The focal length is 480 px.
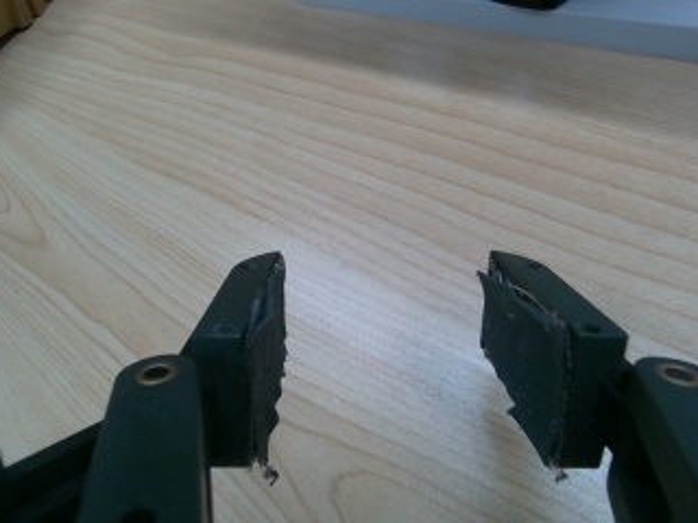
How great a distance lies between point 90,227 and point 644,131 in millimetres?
221

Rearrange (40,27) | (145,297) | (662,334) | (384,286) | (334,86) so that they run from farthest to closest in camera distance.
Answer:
(40,27), (334,86), (145,297), (384,286), (662,334)

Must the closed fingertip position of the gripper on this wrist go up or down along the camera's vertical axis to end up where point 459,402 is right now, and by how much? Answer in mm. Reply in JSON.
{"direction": "down", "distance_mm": 32}

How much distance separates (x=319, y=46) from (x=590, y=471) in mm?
213

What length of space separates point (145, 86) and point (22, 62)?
128 millimetres

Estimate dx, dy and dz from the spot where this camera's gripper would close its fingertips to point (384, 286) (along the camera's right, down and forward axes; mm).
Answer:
(4, 2, 42)

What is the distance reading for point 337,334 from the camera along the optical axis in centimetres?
15.0

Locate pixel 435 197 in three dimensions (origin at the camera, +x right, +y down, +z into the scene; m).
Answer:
(0.031, -0.023, 0.169)

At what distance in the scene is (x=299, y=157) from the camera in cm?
19.7

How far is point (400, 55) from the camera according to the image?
216 millimetres

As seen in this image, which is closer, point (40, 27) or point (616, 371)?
point (616, 371)

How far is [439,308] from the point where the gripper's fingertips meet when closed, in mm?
40

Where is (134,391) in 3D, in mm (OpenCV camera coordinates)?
(-29, 17, 63)

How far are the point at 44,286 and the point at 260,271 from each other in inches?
5.92

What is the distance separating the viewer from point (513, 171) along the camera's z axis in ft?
0.55

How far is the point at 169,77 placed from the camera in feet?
0.84

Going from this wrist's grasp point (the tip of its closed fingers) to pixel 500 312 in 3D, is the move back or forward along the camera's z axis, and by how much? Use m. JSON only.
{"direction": "back", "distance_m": 0.018}

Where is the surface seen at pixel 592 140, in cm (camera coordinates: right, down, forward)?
(8.4, -4.2, 16.5)

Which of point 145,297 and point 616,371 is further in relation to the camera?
point 145,297

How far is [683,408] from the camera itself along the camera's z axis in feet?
0.20

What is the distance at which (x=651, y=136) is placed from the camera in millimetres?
160

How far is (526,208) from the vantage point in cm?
15.7

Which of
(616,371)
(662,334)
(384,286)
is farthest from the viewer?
(384,286)

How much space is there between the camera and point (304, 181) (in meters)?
0.19

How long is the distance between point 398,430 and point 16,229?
20.1cm

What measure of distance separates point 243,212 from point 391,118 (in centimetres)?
7.2
